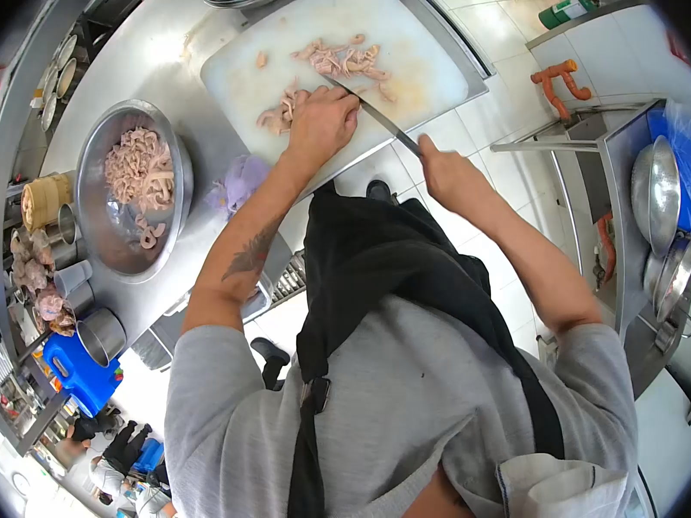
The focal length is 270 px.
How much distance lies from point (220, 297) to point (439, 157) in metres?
0.345

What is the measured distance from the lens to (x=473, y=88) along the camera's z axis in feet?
1.224

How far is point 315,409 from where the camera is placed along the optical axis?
0.552ft

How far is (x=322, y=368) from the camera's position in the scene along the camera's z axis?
199 millimetres

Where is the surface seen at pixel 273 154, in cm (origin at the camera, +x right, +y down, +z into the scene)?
(-12.2, -18.0, 42.0)

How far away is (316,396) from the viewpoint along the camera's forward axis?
17.7 cm

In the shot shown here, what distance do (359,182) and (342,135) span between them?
3.146 feet

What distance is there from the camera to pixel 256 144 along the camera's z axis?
415mm

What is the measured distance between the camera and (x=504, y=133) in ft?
3.889

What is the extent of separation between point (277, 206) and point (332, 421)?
0.277 metres

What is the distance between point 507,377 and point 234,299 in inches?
13.33

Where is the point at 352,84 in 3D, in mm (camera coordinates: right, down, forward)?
(13, -289, 373)

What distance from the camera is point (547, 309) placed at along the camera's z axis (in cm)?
26.9

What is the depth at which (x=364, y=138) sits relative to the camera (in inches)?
16.20

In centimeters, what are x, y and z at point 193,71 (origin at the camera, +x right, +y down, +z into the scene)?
(-36.7, -46.9, 45.0)

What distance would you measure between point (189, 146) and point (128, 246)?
0.299 m

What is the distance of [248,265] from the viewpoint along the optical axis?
34.1cm
